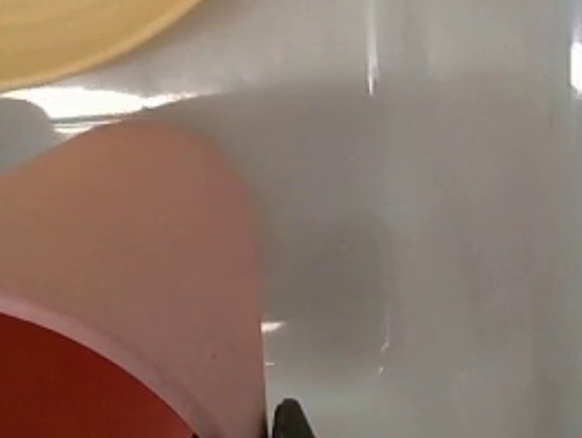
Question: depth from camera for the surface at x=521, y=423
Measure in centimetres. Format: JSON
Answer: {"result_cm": 26}

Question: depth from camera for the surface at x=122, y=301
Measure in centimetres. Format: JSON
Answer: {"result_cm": 12}

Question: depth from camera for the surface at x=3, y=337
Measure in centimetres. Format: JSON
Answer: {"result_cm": 18}

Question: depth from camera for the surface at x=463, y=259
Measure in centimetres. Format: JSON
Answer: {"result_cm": 25}

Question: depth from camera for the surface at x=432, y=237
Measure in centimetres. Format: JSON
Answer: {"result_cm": 25}

